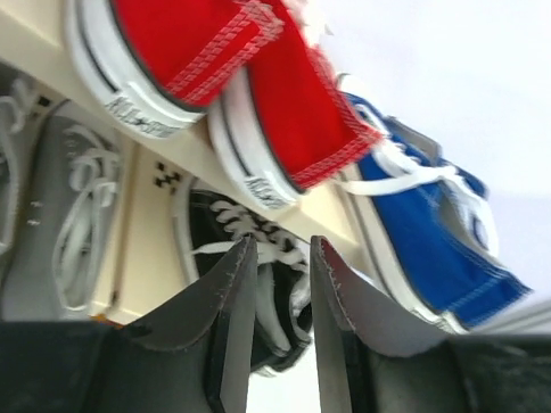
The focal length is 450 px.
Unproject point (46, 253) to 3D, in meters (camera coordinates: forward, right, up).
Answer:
(0.297, -0.153, -0.031)

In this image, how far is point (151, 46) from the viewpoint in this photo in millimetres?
167

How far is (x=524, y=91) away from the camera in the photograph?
1.764 ft

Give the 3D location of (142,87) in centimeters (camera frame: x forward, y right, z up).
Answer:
(17.3, -5.2, 4.7)

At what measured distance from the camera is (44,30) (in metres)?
0.181

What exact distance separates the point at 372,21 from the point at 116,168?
303mm

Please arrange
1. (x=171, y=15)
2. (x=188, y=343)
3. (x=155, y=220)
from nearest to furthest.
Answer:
(x=188, y=343) < (x=171, y=15) < (x=155, y=220)

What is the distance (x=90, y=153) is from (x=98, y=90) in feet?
0.614

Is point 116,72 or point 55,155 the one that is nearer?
point 116,72

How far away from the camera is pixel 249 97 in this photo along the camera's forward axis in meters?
0.207

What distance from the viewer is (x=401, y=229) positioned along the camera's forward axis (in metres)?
0.317

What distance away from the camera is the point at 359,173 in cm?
34.3

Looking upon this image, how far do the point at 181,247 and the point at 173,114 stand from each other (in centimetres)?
30.2

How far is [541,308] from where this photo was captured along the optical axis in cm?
95.8

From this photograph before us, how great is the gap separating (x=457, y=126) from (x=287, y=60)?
43.4 centimetres

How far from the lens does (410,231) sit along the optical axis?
315 mm

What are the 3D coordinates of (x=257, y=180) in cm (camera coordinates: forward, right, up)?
(21.4, -0.8, 1.3)

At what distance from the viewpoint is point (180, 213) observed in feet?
1.608

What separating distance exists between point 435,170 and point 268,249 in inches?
7.35

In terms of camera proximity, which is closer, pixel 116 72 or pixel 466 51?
pixel 116 72

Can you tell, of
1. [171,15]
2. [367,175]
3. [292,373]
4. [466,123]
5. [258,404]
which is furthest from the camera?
[292,373]

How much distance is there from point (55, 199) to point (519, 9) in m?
0.485

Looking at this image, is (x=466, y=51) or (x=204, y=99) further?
(x=466, y=51)
